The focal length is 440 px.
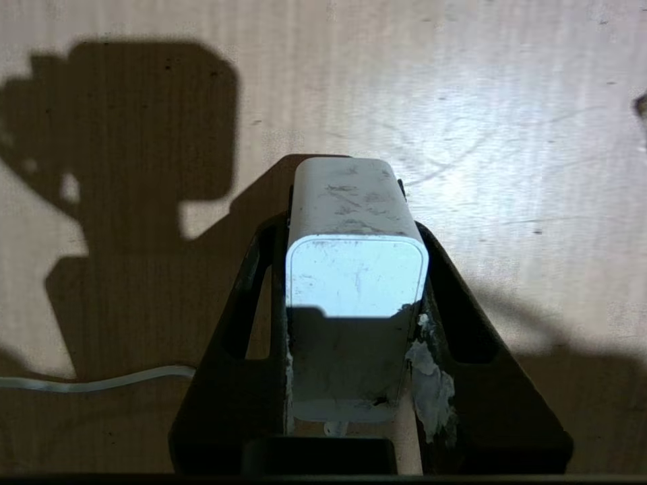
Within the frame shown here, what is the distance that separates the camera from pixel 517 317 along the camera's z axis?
0.499 feet

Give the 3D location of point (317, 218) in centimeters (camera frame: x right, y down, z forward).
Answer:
(-0.1, -0.5, 9.4)

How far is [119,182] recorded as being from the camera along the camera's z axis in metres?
0.132

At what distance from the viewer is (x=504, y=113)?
0.136 meters

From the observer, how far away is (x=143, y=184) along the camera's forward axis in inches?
5.21

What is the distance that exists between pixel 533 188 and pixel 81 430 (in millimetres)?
175

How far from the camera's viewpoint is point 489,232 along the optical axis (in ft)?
0.473

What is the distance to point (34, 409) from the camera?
0.490 feet

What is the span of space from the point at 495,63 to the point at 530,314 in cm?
8.3

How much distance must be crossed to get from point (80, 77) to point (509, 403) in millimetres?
135

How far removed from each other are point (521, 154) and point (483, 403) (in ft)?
0.301

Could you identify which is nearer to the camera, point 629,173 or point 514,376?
point 514,376

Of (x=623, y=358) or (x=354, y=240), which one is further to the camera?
(x=623, y=358)

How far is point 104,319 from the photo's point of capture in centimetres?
14.2

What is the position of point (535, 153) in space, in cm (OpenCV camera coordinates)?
(6.6, -2.8, 13.9)

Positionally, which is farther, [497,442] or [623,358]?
[623,358]

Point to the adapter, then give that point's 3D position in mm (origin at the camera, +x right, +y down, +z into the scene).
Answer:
(356, 270), at (7, 6, 93)

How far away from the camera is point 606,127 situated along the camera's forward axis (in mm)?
139
